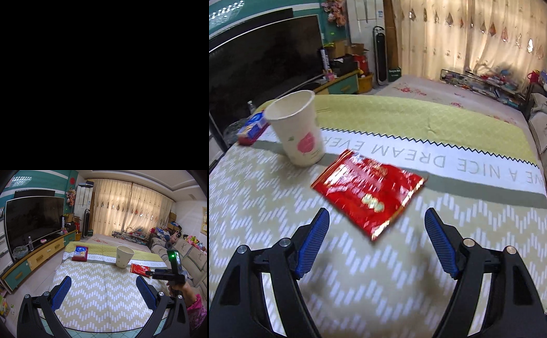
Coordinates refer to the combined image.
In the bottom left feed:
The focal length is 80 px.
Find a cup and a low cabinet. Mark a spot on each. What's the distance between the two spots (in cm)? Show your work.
Cup: at (124, 256), depth ≈ 31.3 cm
Low cabinet: at (39, 257), depth ≈ 99.3 cm
Gap in the image plane ≈ 112.8 cm
Depth gap = 99.3 − 31.3 = 68.0 cm
Straight-line distance = √(gap in the image plane² + depth gap²) = √(112.8² + 68.0²) = 131.7 cm
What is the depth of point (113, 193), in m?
2.100
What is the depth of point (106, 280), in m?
0.269
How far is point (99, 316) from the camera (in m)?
0.158
